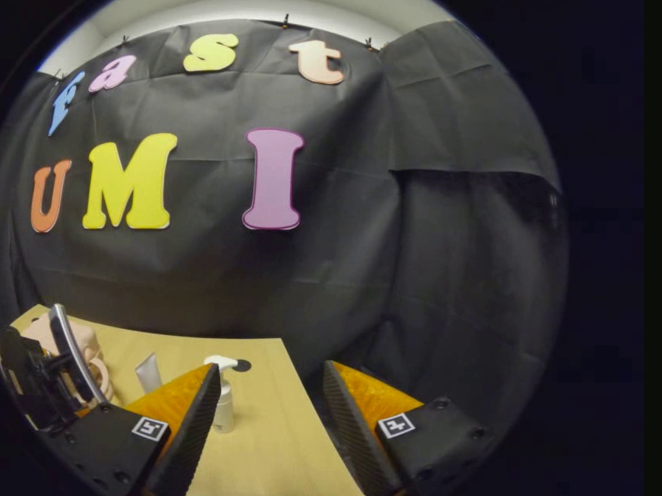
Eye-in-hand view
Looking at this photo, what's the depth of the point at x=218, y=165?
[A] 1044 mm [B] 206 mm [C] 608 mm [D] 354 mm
[C]
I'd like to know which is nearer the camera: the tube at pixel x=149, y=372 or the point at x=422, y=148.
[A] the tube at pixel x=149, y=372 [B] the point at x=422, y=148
[A]
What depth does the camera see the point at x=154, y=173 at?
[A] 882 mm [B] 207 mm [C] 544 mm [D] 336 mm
[C]
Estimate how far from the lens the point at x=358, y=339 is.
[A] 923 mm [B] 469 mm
[A]
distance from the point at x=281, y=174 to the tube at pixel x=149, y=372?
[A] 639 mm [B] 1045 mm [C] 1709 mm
[A]
